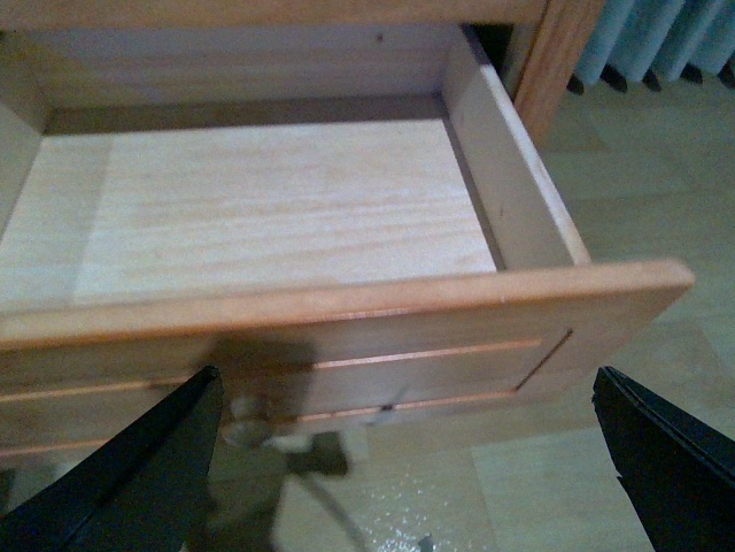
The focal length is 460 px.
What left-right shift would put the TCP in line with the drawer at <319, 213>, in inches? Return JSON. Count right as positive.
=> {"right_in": -1.7}
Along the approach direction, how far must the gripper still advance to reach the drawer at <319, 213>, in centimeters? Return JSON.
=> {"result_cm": 23.5}
